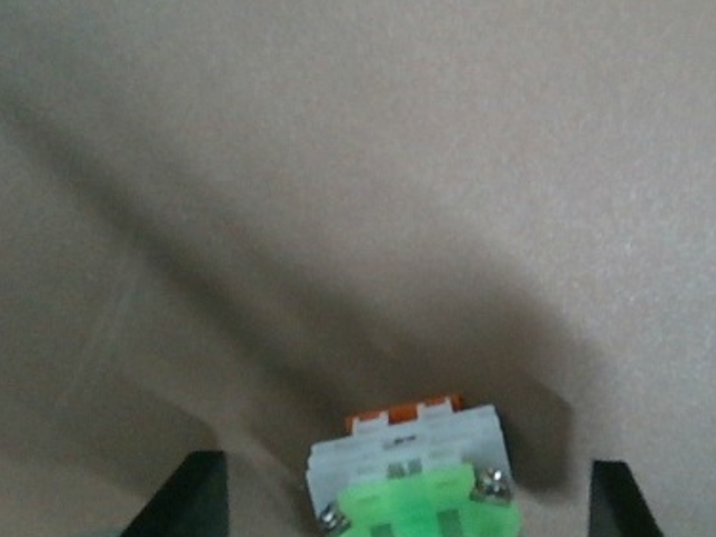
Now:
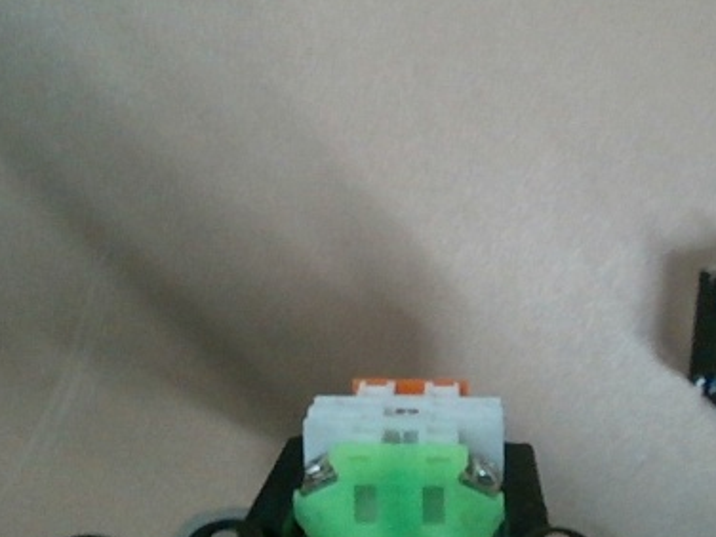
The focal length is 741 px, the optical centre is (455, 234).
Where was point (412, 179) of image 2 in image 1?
[535, 35]
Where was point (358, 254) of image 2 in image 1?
[469, 135]
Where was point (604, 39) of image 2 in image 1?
out of view
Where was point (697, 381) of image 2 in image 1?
out of view
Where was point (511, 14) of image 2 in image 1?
out of view
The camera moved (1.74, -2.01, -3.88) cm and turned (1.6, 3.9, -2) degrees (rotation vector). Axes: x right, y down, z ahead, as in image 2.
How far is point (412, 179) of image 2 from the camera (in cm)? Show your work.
Match in image 1: (535, 35)
Lens distortion: small
Without the rotation = (535, 35) rotated by (-1.6, -3.9, 2) degrees = (490, 60)
Shift in y = 60 - 179 = -119 px
Pixels from centre = 60 - 234 = -174 px
Depth = (focal length * move down - pixels from centre * move ahead) / shift = (741 * (-2.01) - (-174) * (-3.88)) / (-119) = (-1489.41 - 675.12) / (-119) = -2164.53 / (-119) = 18.2 cm
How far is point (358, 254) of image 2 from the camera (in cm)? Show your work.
Match in image 1: (469, 135)
Lens distortion: small
Without the rotation = (469, 135) rotated by (-1.6, -3.9, 2) degrees = (422, 156)
Shift in y = 156 - 254 = -98 px
Pixels from centre = 156 - 234 = -78 px
Depth = (focal length * move down - pixels from centre * move ahead) / shift = (741 * (-2.01) - (-78) * (-3.88)) / (-98) = (-1489.41 - 302.64) / (-98) = -1792.05 / (-98) = 18.3 cm
